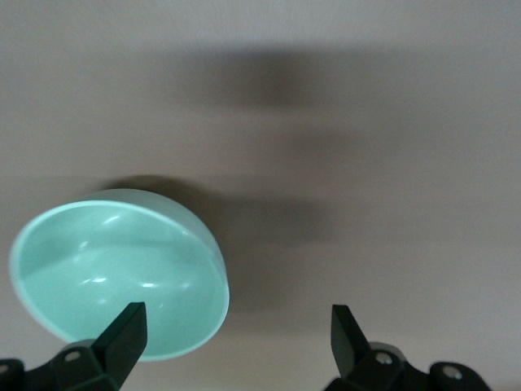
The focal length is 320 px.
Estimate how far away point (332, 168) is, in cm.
21.9
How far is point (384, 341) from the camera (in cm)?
29.7
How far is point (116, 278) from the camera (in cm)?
24.6
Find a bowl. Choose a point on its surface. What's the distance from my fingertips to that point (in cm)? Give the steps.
Where the fingertips would meet: pixel (241, 311), depth ≈ 16.4 cm
Bowl: pixel (111, 248), depth ≈ 23.9 cm
Ahead = object depth - fingertip depth = 23.9 - 16.4 = 7.5 cm
Right of the fingertips ≈ -10.4 cm
Down from the fingertips ≈ -2.0 cm
Straight-line distance = √(ahead² + right² + down²) = √(7.5² + (-10.4)² + (-2.0)²) = 13.0 cm
